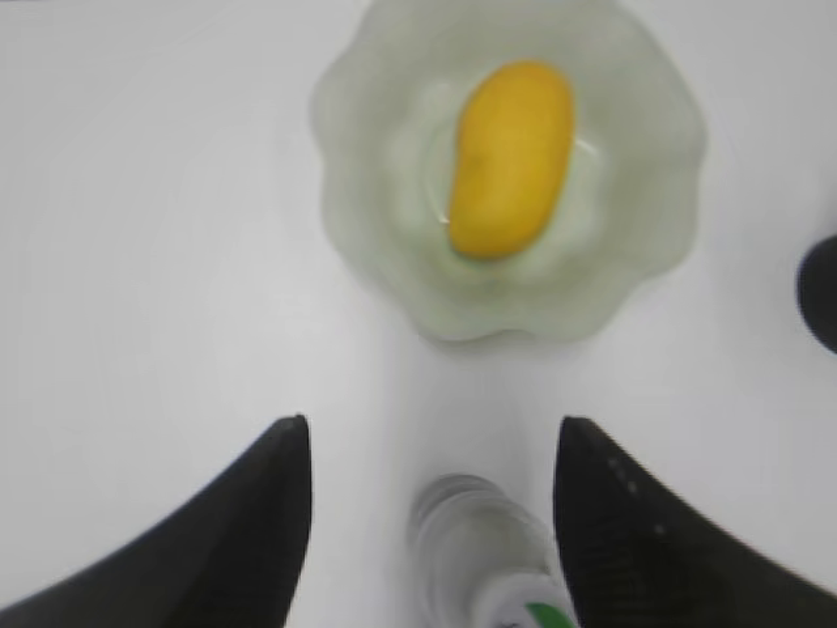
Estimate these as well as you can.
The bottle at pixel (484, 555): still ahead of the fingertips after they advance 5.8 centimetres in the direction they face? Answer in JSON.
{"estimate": true}

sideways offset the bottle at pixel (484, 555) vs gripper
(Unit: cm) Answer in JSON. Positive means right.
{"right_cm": 1.9}

